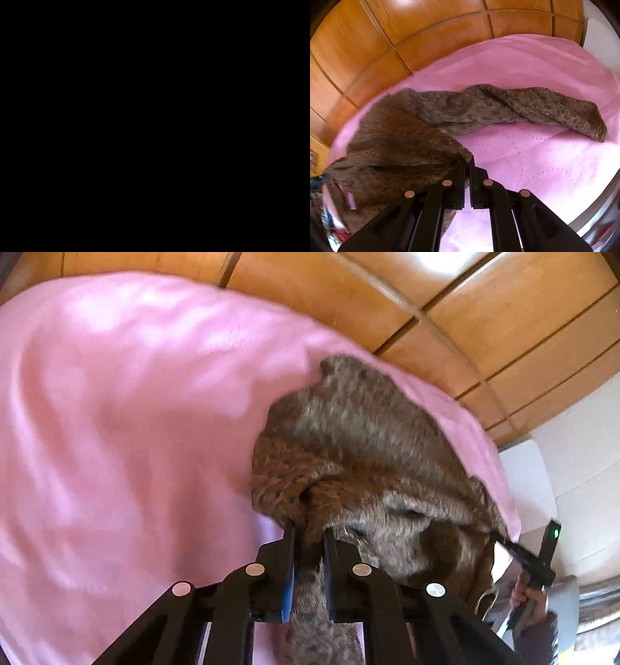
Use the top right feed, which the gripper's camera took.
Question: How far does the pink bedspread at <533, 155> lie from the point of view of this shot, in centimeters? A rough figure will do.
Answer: The camera is 16 centimeters from the pink bedspread at <533, 155>.

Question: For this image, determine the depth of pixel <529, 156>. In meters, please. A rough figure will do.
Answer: Somewhere near 0.16 meters.

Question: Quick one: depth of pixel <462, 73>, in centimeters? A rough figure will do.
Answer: Roughly 28 centimeters.

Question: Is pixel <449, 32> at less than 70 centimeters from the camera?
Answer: yes

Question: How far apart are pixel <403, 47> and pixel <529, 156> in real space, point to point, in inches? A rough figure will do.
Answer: Approximately 21 inches.

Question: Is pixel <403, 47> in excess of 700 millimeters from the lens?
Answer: no

